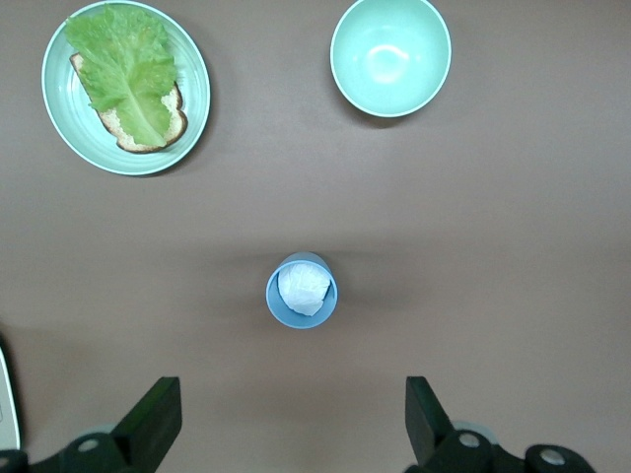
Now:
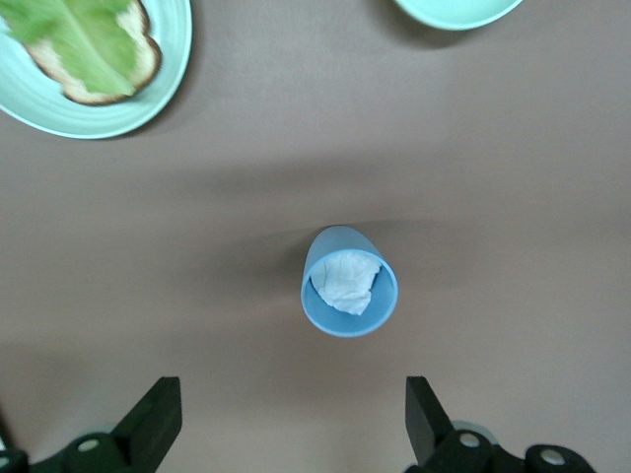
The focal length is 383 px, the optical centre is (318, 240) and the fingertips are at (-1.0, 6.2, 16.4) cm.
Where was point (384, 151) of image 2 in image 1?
[342, 198]
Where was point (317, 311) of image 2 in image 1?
[280, 311]
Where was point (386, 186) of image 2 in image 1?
[343, 224]
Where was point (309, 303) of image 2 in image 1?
[274, 304]
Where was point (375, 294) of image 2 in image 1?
[325, 302]
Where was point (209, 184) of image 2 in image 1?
[211, 214]
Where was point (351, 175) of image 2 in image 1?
[317, 215]
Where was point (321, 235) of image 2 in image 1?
[290, 256]
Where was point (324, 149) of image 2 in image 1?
[297, 194]
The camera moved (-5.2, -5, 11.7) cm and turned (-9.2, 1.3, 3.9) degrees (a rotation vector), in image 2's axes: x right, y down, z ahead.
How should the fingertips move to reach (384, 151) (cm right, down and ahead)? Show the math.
Same point in image 1: (342, 198)
Lens distortion: small
With the camera's turn undone = (342, 198) rotated by (9.2, -1.3, -3.9) degrees = (329, 133)
Disparity in x = 329 - 384 = -55 px
Pixels from centre = 329 - 318 = 11 px
Depth = (focal length × move right - pixels from centre × move ahead) / disparity = (383 × (-5.2) - 11 × 11.7) / (-55) = (-1991.6 - 128.7) / (-55) = -2120.3 / (-55) = 38.6 cm
Right of the camera = (x - centre x) × depth / focal length = (384 - 318) × 38.6 / 383 = 6.7 cm
Down from the camera = (y - centre y) × depth / focal length = (151 - 240) × 38.6 / 383 = -9.0 cm
Offset = (right, down, depth) - fingertips = (6.7, -9.0, 38.6) - (-1.0, 6.2, 16.4) = (7.7, -15.2, 22.2) cm
Between the fingers? no
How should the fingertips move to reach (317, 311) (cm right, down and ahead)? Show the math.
Same point in image 1: (280, 311)
Lens distortion: small
With the camera's turn undone = (280, 311) rotated by (9.2, -1.3, -3.9) degrees = (275, 252)
Disparity in y = 252 - 311 = -59 px
Pixels from centre = 252 - 240 = 12 px
Depth = (focal length × move down - pixels from centre × move ahead) / disparity = (383 × (-5) - 12 × 11.7) / (-59) = (-1915 - 140.4) / (-59) = -2055.4 / (-59) = 34.8 cm
Right of the camera = (x - centre x) × depth / focal length = (317 - 318) × 34.8 / 383 = -0.1 cm
Down from the camera = (y - centre y) × depth / focal length = (311 - 240) × 34.8 / 383 = 6.5 cm
Offset = (right, down, depth) - fingertips = (-0.1, 6.5, 34.8) - (-1.0, 6.2, 16.4) = (0.9, 0.3, 18.4) cm
Between the fingers? no
